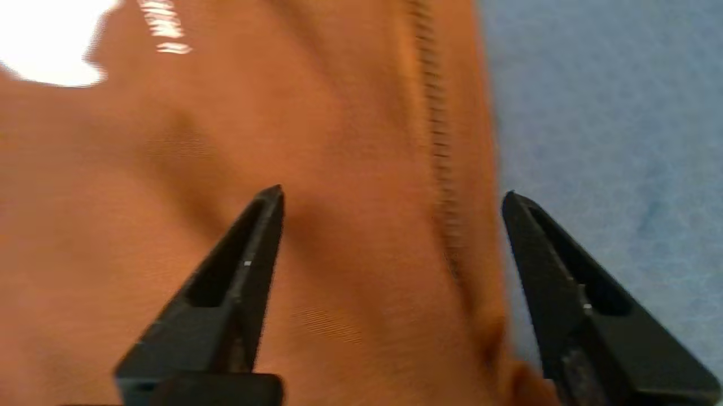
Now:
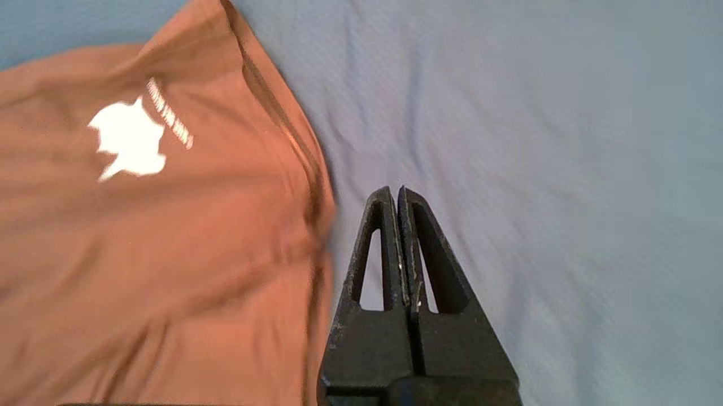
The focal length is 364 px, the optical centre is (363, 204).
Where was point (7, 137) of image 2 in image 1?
out of view
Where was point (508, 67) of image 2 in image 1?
out of view
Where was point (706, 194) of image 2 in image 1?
out of view
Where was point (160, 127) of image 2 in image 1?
out of view
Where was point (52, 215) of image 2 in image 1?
out of view
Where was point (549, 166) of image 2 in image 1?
out of view
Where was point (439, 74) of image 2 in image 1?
out of view
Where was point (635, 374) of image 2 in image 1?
out of view
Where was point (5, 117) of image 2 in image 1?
out of view
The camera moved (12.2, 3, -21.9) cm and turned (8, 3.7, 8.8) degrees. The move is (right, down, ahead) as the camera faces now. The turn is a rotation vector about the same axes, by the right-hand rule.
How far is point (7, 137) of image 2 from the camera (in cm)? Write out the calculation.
Match in image 1: out of view, so can't triangulate
Depth by eye ~ 32.4 cm
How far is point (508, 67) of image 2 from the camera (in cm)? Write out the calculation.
Match in image 1: out of view, so can't triangulate
Depth by eye ~ 32.3 cm
